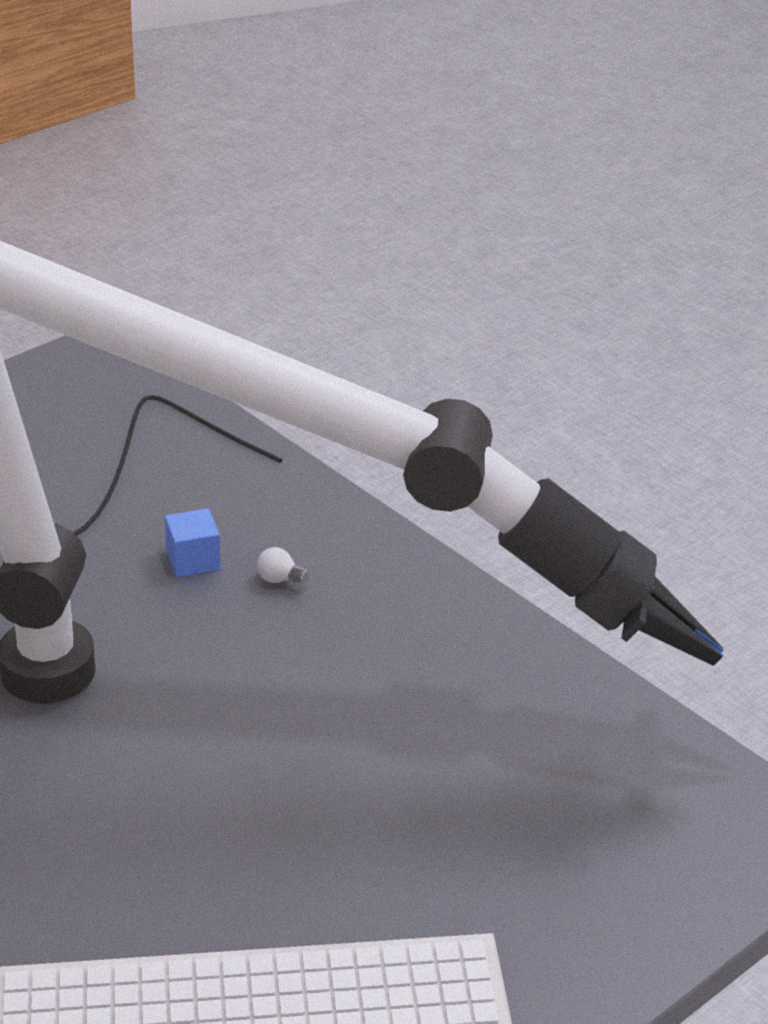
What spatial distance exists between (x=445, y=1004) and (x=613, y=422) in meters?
2.152

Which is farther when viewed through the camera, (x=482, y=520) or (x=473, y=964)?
(x=482, y=520)

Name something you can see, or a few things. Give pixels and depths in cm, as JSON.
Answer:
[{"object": "bulb", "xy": [280, 567], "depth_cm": 178.7}]

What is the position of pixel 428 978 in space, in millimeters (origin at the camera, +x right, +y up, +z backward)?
(31, -329, -1426)

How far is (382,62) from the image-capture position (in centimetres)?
463.9

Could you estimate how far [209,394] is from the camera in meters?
2.049

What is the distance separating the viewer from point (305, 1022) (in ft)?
4.568

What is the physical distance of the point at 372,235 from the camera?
3982mm

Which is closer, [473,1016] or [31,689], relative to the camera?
[473,1016]

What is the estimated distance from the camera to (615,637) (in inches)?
118.65

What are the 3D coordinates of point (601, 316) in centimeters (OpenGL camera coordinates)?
(40.4, 36.3, -375.8)

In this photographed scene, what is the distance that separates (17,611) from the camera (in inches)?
63.71

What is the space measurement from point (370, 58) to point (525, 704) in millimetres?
3207

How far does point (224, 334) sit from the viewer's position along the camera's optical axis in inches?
58.80

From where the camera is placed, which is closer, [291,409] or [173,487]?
[291,409]

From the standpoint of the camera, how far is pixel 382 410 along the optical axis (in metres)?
1.506

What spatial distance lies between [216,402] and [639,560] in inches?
24.90

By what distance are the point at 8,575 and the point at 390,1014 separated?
0.466 meters
